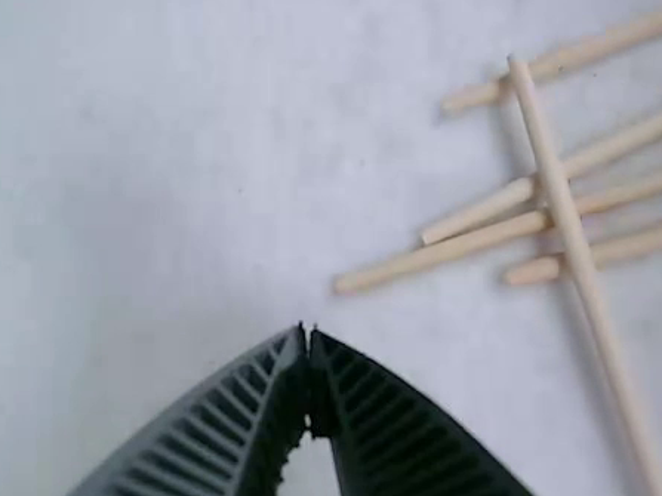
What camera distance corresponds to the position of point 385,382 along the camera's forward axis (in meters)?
0.113

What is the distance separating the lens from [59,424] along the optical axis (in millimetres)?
196

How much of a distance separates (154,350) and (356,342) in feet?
0.194

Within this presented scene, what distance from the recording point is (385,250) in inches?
6.87

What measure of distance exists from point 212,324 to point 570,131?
0.107 metres

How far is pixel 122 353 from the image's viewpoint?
0.194 m

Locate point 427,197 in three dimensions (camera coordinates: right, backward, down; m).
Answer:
(0.025, -0.173, -0.013)

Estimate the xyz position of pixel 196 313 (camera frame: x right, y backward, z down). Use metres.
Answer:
(-0.038, -0.189, 0.018)

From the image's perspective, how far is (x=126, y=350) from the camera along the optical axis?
193mm

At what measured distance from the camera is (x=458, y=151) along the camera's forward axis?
173 mm

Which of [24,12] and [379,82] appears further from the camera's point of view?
[24,12]

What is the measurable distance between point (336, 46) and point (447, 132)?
4.3cm

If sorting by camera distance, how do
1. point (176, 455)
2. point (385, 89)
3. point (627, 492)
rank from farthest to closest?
1. point (385, 89)
2. point (627, 492)
3. point (176, 455)

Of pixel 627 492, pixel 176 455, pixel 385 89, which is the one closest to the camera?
pixel 176 455

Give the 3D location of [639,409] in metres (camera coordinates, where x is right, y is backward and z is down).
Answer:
(0.067, -0.146, 0.035)

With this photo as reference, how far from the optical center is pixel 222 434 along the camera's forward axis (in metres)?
0.101

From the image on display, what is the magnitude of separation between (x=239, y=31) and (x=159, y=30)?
0.094ft

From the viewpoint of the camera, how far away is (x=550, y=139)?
0.537 feet

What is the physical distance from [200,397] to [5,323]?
0.130 metres

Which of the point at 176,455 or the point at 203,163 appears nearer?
the point at 176,455

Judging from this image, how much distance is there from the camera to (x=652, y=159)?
0.155 metres

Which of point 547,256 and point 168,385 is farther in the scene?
point 168,385
